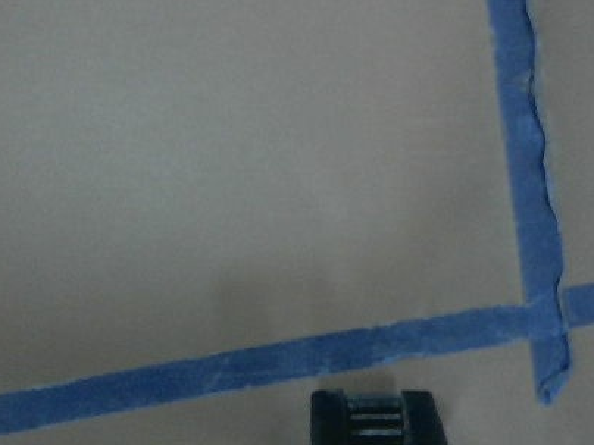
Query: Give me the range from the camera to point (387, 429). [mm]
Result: 150 millimetres.
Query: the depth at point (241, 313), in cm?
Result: 15.7 centimetres.
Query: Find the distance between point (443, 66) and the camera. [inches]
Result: 5.6 inches.
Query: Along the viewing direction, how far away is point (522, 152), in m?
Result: 0.147 metres.
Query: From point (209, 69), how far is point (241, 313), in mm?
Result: 55 millimetres.
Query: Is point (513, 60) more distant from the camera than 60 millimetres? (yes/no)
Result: Yes.
